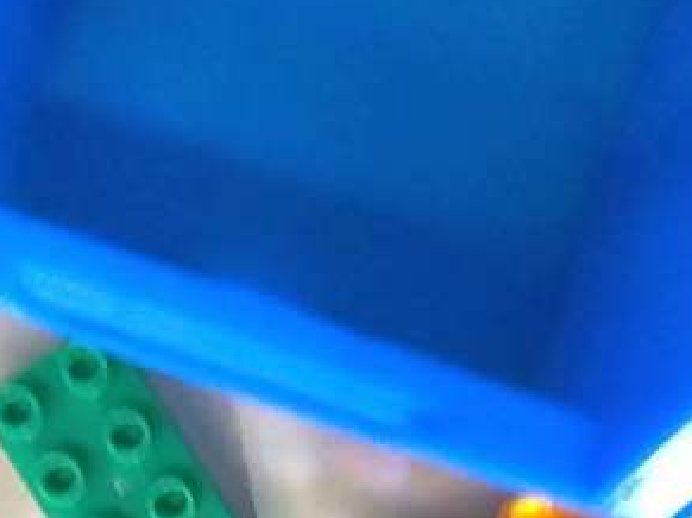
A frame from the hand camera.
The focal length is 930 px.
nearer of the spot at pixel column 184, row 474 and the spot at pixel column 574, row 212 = the spot at pixel column 184, row 474
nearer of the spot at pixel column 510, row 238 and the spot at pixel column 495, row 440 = the spot at pixel column 495, row 440
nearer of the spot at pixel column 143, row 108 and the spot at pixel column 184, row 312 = the spot at pixel column 184, row 312
